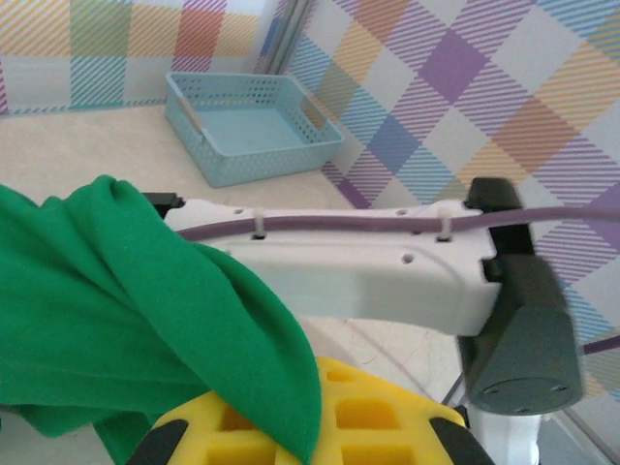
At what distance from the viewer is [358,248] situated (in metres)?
0.196

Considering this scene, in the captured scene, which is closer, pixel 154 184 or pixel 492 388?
pixel 492 388

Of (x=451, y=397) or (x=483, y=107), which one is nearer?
(x=451, y=397)

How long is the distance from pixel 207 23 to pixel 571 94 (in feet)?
1.987

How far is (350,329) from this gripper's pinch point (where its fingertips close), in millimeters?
501

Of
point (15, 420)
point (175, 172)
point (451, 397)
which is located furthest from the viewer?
point (175, 172)

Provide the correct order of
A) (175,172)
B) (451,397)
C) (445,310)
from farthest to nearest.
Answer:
1. (175,172)
2. (451,397)
3. (445,310)

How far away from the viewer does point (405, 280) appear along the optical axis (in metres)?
0.186

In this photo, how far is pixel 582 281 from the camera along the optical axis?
1.988ft

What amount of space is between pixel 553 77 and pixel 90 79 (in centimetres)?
72.0

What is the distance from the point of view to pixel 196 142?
24.73 inches

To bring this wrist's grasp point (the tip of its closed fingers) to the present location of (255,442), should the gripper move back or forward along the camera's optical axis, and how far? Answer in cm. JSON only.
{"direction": "back", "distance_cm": 3.5}

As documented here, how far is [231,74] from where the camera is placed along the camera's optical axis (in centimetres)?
72.0

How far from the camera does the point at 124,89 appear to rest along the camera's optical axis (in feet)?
2.202

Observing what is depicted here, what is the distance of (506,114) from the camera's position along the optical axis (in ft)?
1.999

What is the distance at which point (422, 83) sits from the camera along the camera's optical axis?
2.233 feet

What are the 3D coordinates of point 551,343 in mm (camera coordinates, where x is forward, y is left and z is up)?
(173, -114, -50)

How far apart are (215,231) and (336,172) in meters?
0.681

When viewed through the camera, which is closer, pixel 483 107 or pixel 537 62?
pixel 537 62

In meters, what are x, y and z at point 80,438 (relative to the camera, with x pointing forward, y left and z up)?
(0.358, 0.212, -0.194)

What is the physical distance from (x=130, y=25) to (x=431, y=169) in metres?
0.569

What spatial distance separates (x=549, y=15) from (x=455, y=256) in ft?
1.798

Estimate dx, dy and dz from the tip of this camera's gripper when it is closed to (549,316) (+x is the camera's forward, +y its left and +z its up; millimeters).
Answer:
(68, -104, 0)

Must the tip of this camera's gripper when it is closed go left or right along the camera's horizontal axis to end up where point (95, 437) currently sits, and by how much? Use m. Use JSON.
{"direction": "left", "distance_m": 0.202}

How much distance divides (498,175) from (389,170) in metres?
0.207

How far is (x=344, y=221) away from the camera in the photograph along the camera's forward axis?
0.207 m

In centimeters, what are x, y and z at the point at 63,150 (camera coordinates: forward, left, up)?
(55.2, 35.3, 12.2)
